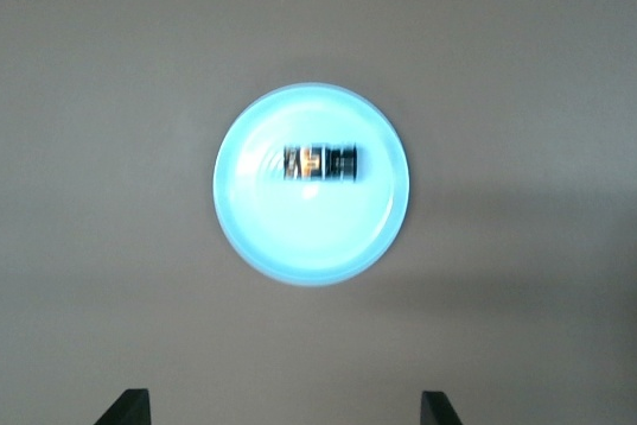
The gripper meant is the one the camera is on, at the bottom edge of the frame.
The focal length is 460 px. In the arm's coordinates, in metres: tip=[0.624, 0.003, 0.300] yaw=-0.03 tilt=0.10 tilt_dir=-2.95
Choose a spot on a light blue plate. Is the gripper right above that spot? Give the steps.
Light blue plate: pixel (306, 232)
Spot straight below the gripper: (333, 274)
Gap right in the image ≈ -0.026 m
Gap up in the image ≈ 0.040 m
Image right, in the arm's axes = (cos(yaw), sin(yaw)) = (cos(-0.03), sin(-0.03)) = (1.000, -0.030)
Image up, in the arm's axes = (-sin(yaw), cos(yaw)) = (0.030, 1.000)
Move = gap right × image right + gap up × image up = -0.026 × (1.000, -0.030) + 0.040 × (0.030, 1.000) = (-0.025, 0.041) m
Goal = tip + move = (0.624, 0.003) + (-0.025, 0.041) = (0.599, 0.044) m
Distance to move = √((-0.025)² + 0.041²) = 0.048 m
Lined up (within 0.02 m)? 0.048 ≥ 0.02, so no
